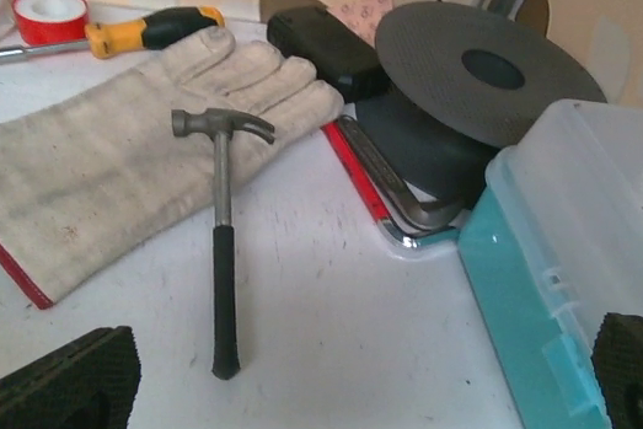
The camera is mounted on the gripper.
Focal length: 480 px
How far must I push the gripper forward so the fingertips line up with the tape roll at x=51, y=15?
Around 30.4 centimeters to go.
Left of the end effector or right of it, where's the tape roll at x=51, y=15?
Left, I think.
